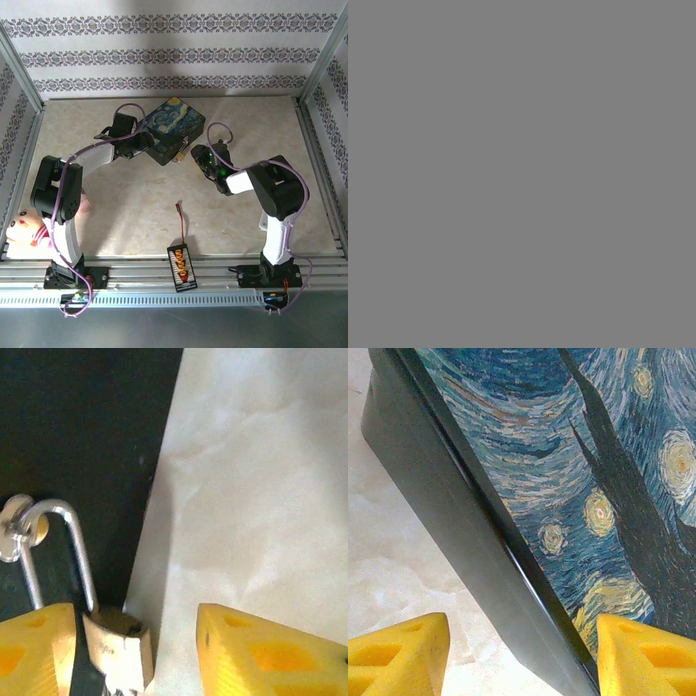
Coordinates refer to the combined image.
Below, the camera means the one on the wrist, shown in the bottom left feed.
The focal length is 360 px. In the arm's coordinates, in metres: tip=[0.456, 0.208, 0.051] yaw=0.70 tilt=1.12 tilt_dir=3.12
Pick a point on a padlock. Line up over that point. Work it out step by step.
Padlock: at (120, 647)
Spot straight below the gripper: (238, 608)
Gap right in the picture ≈ -0.045 m
Gap up in the picture ≈ -0.018 m
Picture right, in the arm's axes = (cos(yaw), sin(yaw)) = (cos(0.70), sin(0.70)) = (0.765, 0.644)
Picture up, in the arm's axes = (-sin(yaw), cos(yaw)) = (-0.644, 0.765)
Move = gap right × picture right + gap up × picture up = -0.045 × (0.765, 0.644) + (-0.018) × (-0.644, 0.765) = (-0.023, -0.043) m
Target = tip + move = (0.456, 0.208) + (-0.023, -0.043) = (0.433, 0.165) m
Distance to move = √((-0.023)² + (-0.043)²) = 0.049 m
Lined up before moving (within 0.02 m)? 0.049 ≥ 0.02, so no
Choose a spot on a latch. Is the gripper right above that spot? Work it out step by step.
Latch: at (6, 532)
Spot straight below the gripper: (238, 608)
Gap right in the picture ≈ -0.043 m
Gap up in the picture ≈ 0.025 m
Picture right, in the arm's axes = (cos(yaw), sin(yaw)) = (cos(0.70), sin(0.70)) = (0.765, 0.644)
Picture up, in the arm's axes = (-sin(yaw), cos(yaw)) = (-0.644, 0.765)
Move = gap right × picture right + gap up × picture up = -0.043 × (0.765, 0.644) + 0.025 × (-0.644, 0.765) = (-0.049, -0.009) m
Target = tip + move = (0.456, 0.208) + (-0.049, -0.009) = (0.407, 0.199) m
Distance to move = √((-0.049)² + (-0.009)²) = 0.050 m
Lined up (within 0.02 m)? 0.050 ≥ 0.02, so no
